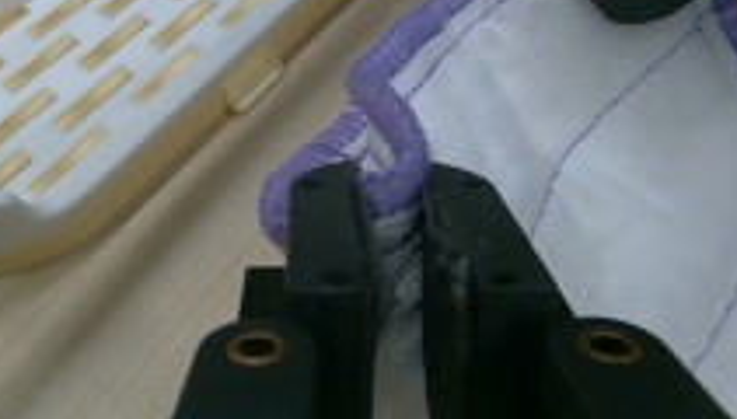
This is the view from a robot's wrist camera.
Tell me the distance between the camera and point (368,364).
a) 0.146m
b) 0.079m
c) 0.043m
b
Based on this photo, what's the distance between point (68,228) and point (183,284)?
a) 0.027m
b) 0.012m
a
Along the viewing direction, how far away is point (295,277)?
a) 0.160m
b) 0.672m
c) 0.078m
d) 0.327m
c
Find the distance between point (207,221) and the camera.
a) 0.092m
b) 0.171m
c) 0.320m
d) 0.049m
b
Find the depth of point (68,228).
a) 0.092m
b) 0.268m
c) 0.157m
d) 0.054m
c
distance camera point (616,162)
a) 0.312m
b) 0.071m
c) 0.034m
d) 0.148m
d
